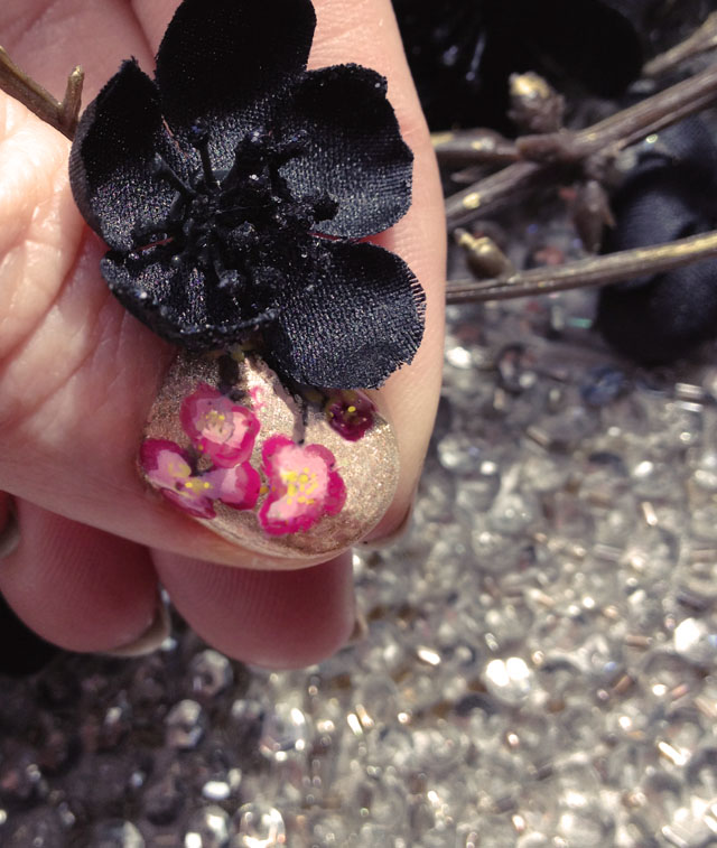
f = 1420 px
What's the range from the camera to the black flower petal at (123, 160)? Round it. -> Approx. 3in
